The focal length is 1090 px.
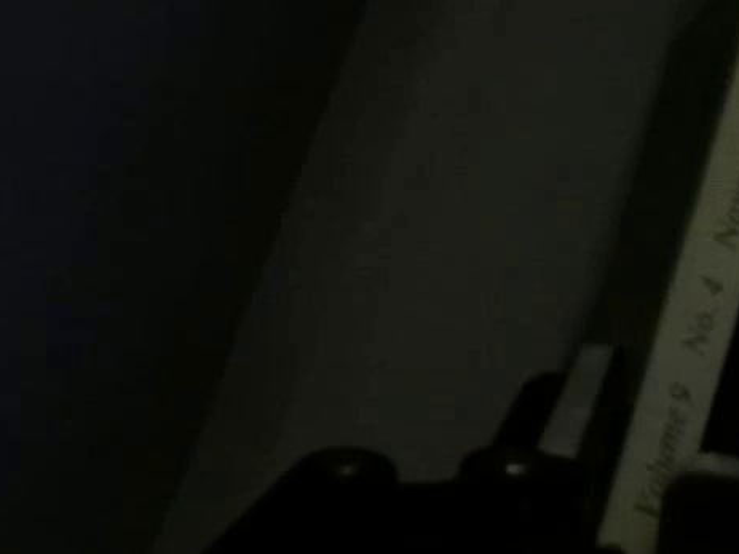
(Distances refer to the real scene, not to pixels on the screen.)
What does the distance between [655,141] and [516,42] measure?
0.048m

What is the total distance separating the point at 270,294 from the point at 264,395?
2.8 cm

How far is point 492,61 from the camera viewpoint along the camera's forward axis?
0.309 meters

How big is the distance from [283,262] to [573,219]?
82 millimetres

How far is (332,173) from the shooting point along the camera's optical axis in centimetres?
31.2

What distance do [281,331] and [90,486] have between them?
0.290 feet

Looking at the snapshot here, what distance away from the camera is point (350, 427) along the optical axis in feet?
0.997

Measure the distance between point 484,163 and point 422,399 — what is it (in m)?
0.068

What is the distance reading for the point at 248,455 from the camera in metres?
0.307

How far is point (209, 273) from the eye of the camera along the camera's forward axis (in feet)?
0.858

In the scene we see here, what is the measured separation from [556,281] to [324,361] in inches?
2.68

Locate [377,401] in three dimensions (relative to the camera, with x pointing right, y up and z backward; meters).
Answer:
(0.002, -0.035, -0.304)

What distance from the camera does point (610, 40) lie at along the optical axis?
1.000ft

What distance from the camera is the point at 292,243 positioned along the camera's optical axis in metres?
0.311

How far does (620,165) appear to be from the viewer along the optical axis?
0.301 m

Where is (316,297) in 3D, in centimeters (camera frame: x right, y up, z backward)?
(-1.5, -0.6, -30.9)

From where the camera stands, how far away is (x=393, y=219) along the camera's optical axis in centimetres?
30.8

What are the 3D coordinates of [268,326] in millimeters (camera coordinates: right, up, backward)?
(-28, -14, -309)
